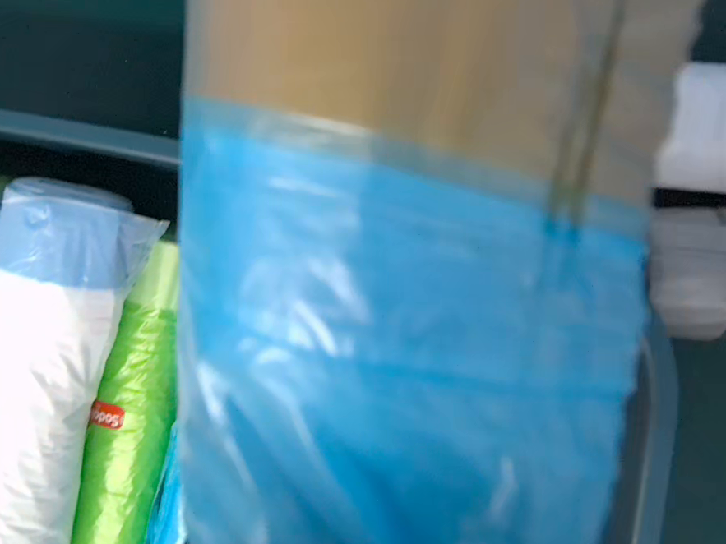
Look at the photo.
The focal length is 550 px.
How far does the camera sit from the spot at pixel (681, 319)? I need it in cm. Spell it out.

Twenty-one centimetres

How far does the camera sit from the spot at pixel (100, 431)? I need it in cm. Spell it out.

Twenty-two centimetres

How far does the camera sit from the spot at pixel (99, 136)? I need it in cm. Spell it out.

Eighteen centimetres

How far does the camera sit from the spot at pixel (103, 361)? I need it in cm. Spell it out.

Twenty centimetres

